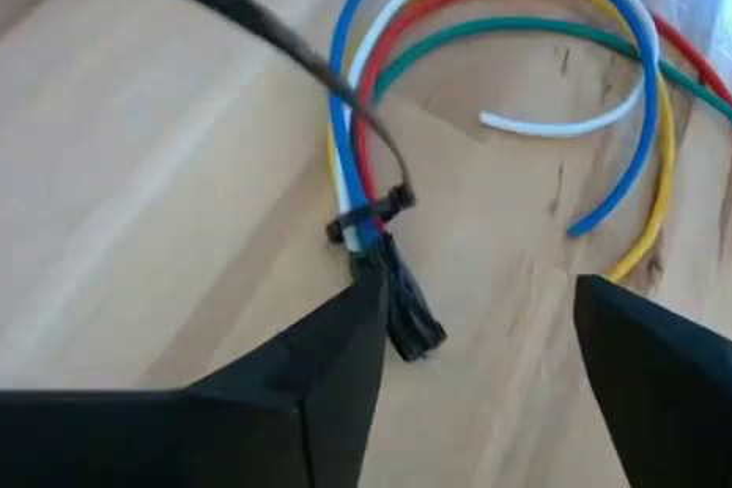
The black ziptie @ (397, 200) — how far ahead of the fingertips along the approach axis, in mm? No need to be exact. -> 62mm
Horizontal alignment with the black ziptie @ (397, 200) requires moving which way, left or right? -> left
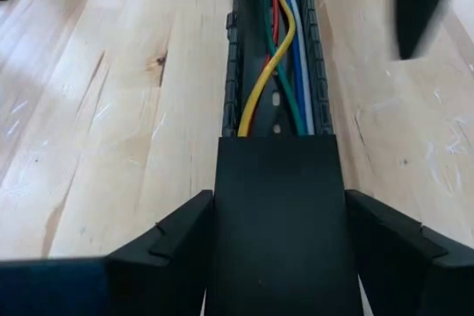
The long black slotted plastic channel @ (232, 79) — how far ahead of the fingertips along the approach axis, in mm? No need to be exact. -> 49mm
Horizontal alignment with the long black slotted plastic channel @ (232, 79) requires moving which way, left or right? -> left
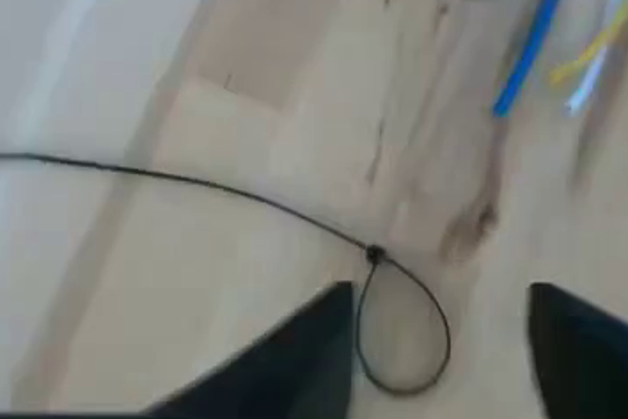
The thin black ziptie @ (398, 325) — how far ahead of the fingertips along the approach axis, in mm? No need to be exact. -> 96mm
